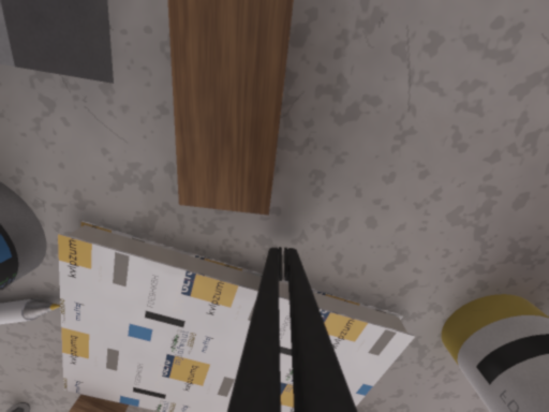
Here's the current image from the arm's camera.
Q1. Forward gap along the gripper's pointing direction between gripper tips and the spot at pixel 444,275? (in cm) Tell me briefly.
A1. Around 0.6 cm forward.

Q2. Would you say the block at 227,99 is less than 10 cm from the gripper's fingertips?
A2. Yes.

Q3. Where is the spot at pixel 132,26 left-right relative to the gripper fingers, and how far? (in cm) Tell me briefly.
A3. Roughly 6.0 cm left for the spot at pixel 132,26.

Q4. Compute the left/right, up/down and forward/back components of the move to the book, in the hand frame. (in cm) Reply in plain English.
A4. 5.3 cm left, 4.7 cm down and 0.6 cm back from the fingertips.

Q5. What distance along the pointing axis separates the jaws from the spot at pixel 132,26? (in cm) Tell me briefly.
A5. 0.8 cm.

Q6. L/R offset to the spot at pixel 444,275 from the tips? (in cm) Tell me briefly.
A6. About 9.2 cm right, I think.

